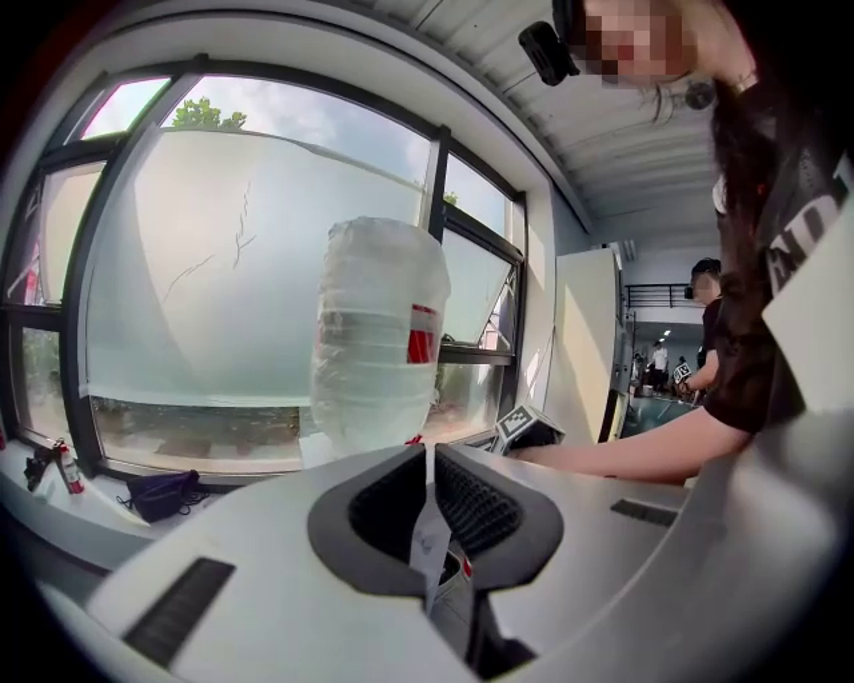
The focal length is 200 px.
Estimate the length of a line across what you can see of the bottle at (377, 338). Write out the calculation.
Physical span ≈ 21.8 cm
Endpoints: (317, 332), (437, 345)
Span in pixels = √((437 - 317)² + (345 - 332)²) = 121 px
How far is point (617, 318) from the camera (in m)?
0.998
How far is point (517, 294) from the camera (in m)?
1.525
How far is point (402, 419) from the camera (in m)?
0.341
